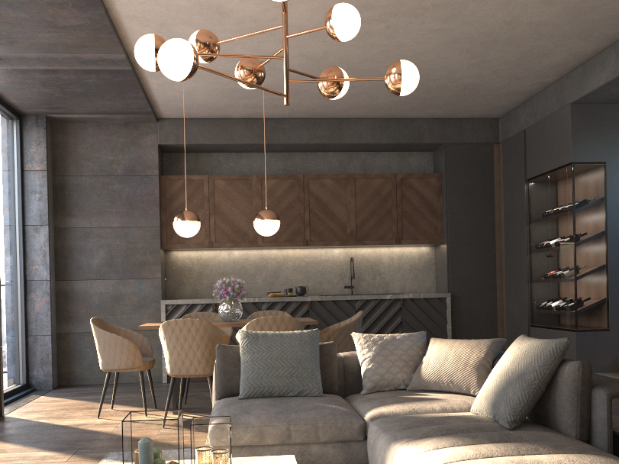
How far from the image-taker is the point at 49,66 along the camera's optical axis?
593 cm

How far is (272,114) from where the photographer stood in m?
7.87

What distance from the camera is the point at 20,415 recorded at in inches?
224

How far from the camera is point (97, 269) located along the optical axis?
7.69 m

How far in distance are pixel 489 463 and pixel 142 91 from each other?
212 inches

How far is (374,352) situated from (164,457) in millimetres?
2188

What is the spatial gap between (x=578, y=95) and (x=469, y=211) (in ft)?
6.82

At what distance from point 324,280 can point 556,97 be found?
3367 mm

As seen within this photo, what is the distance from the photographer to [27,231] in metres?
7.32

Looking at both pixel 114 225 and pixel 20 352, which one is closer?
pixel 20 352

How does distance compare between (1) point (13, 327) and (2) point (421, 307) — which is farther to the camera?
(2) point (421, 307)

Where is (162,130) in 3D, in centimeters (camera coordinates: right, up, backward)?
(-170, 116, -791)

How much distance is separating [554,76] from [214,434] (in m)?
5.61

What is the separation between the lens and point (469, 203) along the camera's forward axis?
323 inches

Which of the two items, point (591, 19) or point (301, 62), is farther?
point (301, 62)

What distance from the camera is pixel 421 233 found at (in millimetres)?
8279

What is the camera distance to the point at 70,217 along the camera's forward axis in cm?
771

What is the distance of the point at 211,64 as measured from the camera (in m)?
6.15

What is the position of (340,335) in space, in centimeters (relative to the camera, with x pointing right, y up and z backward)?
(26, -88, -566)

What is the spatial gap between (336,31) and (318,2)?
145cm

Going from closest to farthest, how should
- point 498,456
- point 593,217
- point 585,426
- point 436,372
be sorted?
point 498,456 → point 585,426 → point 436,372 → point 593,217

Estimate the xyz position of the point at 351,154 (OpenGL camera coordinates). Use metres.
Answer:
(0.53, 0.97, -8.62)

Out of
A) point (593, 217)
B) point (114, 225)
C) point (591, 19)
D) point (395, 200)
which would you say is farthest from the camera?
point (395, 200)
